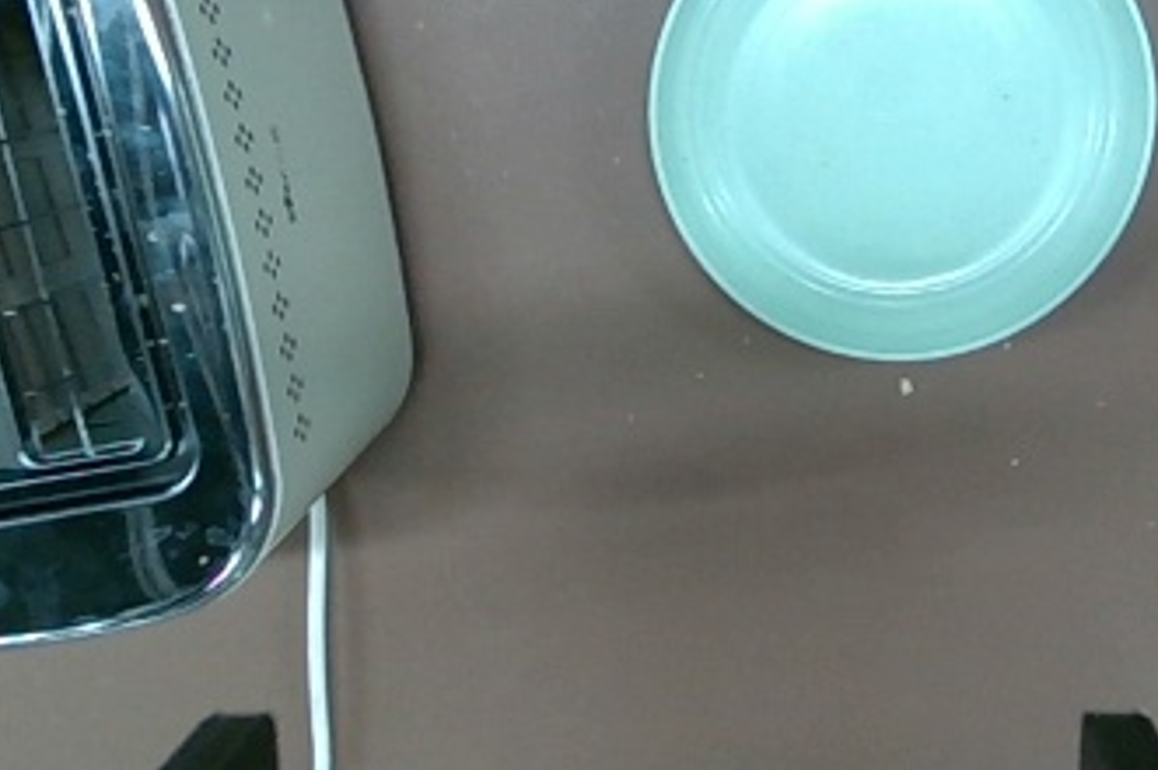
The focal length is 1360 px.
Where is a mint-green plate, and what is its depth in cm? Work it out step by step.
Location: (904, 75)
Edges: (652, 106), (1156, 106)
Size in pixels = 1156 − 652 = 504 px
Real size ≈ 19.7 cm
Distance = focal length × real size ÷ size in pixels = 1360 × 19.7 ÷ 504 = 53.2 cm
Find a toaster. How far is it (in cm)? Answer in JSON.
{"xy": [85, 19], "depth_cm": 36.6}
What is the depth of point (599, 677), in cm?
59.5
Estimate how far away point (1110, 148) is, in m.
0.538
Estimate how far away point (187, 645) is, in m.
0.594
